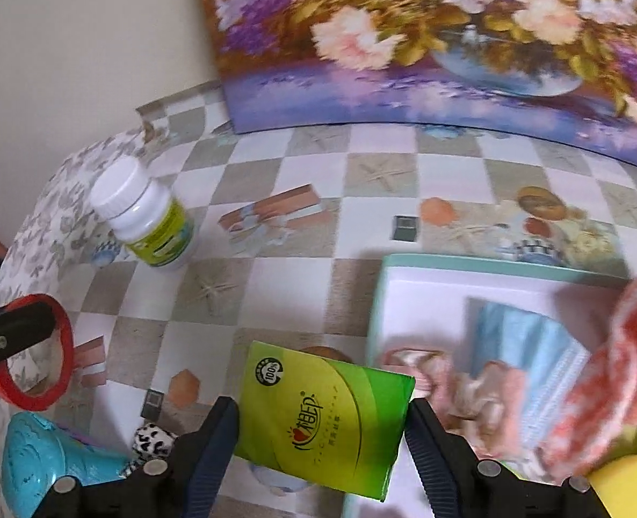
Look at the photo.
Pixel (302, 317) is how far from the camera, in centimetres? I'd estimate 23.4 centimetres.
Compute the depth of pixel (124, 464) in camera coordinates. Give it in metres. Maybe 0.181 metres.
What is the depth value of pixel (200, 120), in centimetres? Roughly 41.4 centimetres.
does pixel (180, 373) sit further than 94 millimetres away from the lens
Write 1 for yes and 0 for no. 1
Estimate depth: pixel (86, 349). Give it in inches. The depth is 10.2 inches.
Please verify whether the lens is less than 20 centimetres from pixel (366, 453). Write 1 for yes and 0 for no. 1
